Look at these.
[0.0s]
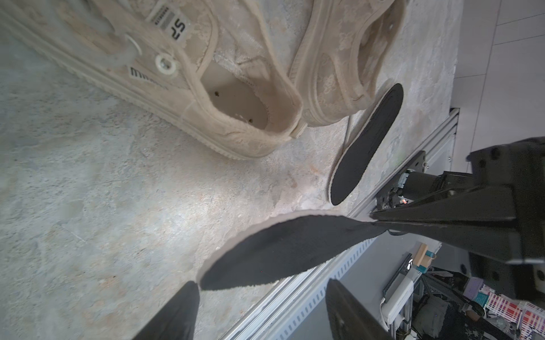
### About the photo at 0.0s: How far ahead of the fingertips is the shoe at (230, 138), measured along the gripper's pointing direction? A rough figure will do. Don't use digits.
Eight centimetres

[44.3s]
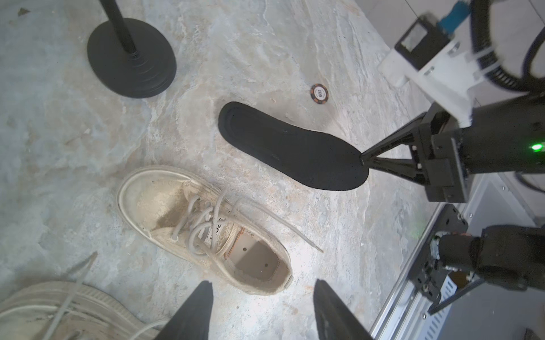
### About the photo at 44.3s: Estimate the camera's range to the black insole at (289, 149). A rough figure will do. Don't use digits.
Thirty-two centimetres

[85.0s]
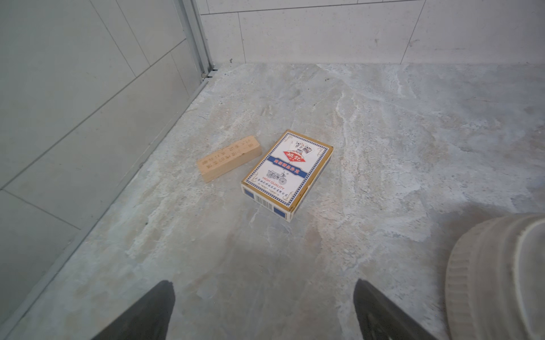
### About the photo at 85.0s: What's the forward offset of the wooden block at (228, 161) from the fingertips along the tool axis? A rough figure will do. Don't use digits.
Thirteen centimetres

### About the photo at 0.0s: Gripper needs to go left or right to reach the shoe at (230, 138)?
Left

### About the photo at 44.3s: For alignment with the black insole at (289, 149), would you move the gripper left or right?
Right

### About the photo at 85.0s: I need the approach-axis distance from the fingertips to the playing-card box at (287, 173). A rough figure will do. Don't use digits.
Eleven centimetres

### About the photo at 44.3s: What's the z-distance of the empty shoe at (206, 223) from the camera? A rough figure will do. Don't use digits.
Twenty centimetres

